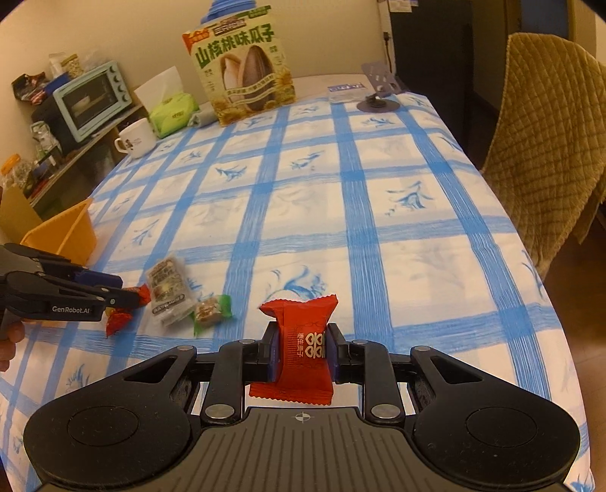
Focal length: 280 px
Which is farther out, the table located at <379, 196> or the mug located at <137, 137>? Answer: Looks like the mug.
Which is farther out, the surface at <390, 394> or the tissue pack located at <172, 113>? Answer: Looks like the tissue pack located at <172, 113>.
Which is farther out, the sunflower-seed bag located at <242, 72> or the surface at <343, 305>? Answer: Looks like the sunflower-seed bag located at <242, 72>.
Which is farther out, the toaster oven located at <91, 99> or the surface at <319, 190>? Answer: Looks like the toaster oven located at <91, 99>.
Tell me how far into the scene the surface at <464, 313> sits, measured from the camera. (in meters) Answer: It's about 0.19 m away.
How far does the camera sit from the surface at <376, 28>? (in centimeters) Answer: The surface at <376, 28> sits about 87 cm away.
